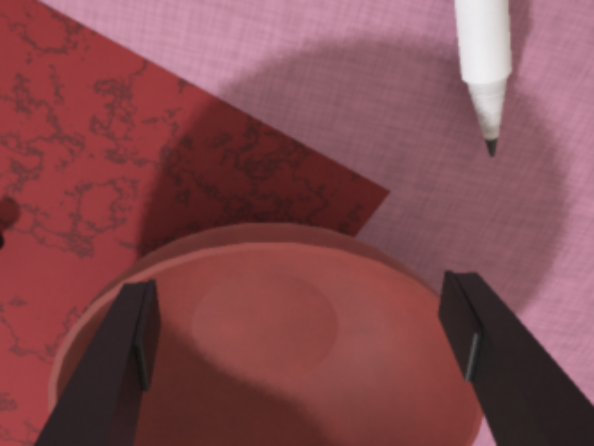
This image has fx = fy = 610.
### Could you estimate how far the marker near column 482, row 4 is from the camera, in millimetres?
The camera is 219 millimetres from the marker near column 482, row 4.

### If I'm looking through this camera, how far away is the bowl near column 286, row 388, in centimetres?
Its depth is about 33 centimetres.

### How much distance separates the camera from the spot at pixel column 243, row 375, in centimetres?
The camera is 32 centimetres from the spot at pixel column 243, row 375.

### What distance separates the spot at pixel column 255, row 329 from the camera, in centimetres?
Looks like 31 centimetres.

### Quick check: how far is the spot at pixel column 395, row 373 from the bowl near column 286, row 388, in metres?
Around 0.06 metres, point to point.

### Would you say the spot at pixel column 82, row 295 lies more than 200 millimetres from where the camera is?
yep

